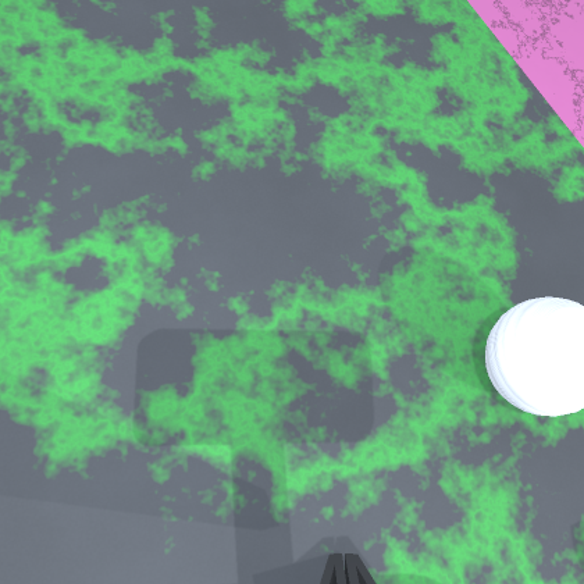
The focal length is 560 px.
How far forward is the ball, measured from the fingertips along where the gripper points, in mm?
21 mm
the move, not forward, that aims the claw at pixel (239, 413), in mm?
left 32 mm, then up 36 mm
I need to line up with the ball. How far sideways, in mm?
right 63 mm
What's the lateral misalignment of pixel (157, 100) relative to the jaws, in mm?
left 66 mm
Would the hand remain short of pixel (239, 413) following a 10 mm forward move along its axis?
yes
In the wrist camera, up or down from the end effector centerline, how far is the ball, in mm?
up 56 mm
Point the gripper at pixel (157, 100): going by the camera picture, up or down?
up
